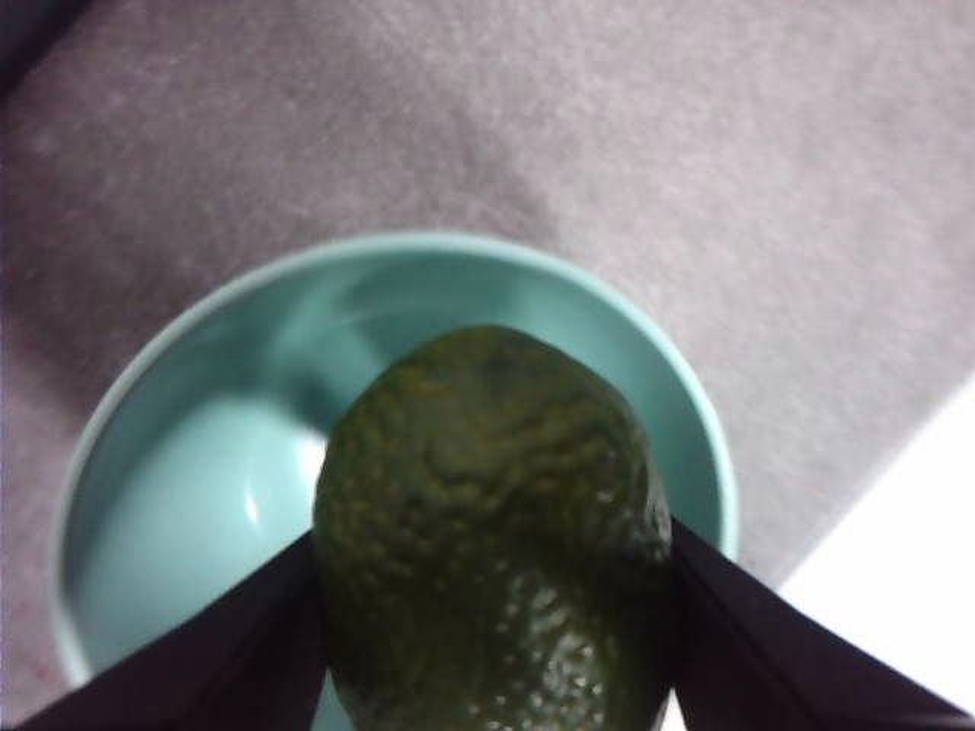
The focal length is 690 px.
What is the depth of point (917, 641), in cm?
22.9
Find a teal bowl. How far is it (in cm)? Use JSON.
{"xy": [201, 450], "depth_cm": 15.7}
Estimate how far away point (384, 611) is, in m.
0.093
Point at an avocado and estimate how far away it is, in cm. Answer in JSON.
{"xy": [492, 529], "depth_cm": 8.9}
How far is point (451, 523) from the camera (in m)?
0.090
